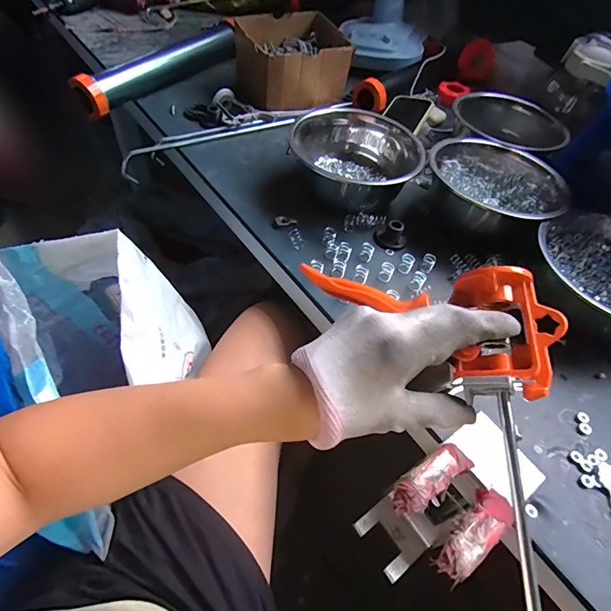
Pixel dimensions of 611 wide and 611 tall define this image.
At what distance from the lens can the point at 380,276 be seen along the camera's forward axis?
48.4cm

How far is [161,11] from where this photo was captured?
934mm

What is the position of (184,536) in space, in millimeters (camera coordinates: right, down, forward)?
(-121, 230, 383)

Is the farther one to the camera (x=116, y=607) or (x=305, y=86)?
(x=305, y=86)

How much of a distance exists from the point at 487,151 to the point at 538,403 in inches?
13.53

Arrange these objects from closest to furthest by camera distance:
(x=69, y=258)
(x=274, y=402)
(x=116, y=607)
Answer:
(x=274, y=402)
(x=116, y=607)
(x=69, y=258)

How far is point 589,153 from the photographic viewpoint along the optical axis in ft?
1.920

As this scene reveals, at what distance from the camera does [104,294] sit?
533 millimetres

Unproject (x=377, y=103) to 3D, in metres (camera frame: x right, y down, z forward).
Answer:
(0.130, -0.364, 0.693)

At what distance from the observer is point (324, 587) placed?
2.376 feet

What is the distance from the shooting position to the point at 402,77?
759mm

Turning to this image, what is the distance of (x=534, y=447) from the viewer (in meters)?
0.368

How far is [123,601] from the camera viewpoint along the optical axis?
336 millimetres

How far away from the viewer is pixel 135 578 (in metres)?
0.361

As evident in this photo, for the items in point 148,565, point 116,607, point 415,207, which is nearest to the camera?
point 116,607

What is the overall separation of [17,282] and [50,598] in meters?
0.313

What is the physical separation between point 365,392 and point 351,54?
2.179 ft

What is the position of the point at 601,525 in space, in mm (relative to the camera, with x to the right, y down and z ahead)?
(256, 190, 331)

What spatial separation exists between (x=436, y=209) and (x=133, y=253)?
41.0 centimetres

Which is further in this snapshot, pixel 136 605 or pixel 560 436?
pixel 560 436

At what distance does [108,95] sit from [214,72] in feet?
0.832

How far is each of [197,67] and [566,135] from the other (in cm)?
67.3
